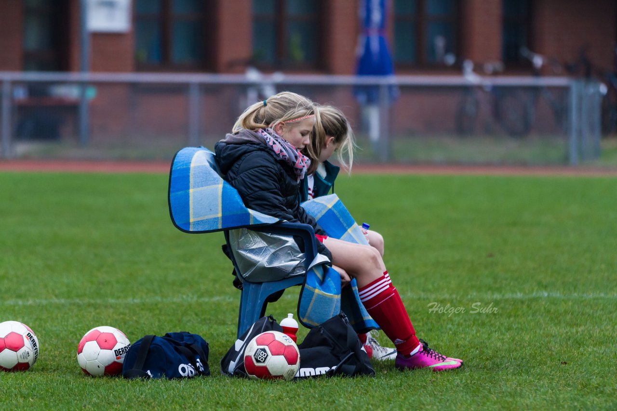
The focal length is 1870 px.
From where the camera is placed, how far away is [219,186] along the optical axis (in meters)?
8.52

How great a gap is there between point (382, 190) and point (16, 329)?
17.8 metres

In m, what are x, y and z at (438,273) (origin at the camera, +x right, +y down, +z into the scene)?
(0.99, 0.52, 14.23)

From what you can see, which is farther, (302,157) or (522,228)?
(522,228)

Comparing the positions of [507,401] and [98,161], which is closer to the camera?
[507,401]

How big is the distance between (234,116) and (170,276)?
61.3 feet

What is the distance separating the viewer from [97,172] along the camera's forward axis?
3045 centimetres

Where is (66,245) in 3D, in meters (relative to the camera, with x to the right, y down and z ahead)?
(-2.19, 0.36, 16.95)

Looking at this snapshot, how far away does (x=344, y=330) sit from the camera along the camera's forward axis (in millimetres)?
8445

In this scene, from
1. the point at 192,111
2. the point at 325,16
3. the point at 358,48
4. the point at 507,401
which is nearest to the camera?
the point at 507,401

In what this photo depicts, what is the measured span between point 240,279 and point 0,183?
18512 mm

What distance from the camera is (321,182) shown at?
10.1m

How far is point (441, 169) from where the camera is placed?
108ft

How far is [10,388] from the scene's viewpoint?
802 cm

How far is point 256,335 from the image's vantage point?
27.9ft

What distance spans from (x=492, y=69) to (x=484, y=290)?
3318 centimetres

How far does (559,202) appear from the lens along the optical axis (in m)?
23.6

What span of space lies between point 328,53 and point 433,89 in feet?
42.7

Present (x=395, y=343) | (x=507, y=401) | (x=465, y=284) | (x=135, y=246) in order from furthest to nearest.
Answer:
(x=135, y=246), (x=465, y=284), (x=395, y=343), (x=507, y=401)

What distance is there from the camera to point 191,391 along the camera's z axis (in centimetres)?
782

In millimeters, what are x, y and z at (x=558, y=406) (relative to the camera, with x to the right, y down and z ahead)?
(974, 783, 7281)

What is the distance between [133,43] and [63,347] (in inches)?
1407

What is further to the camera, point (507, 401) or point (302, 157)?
point (302, 157)
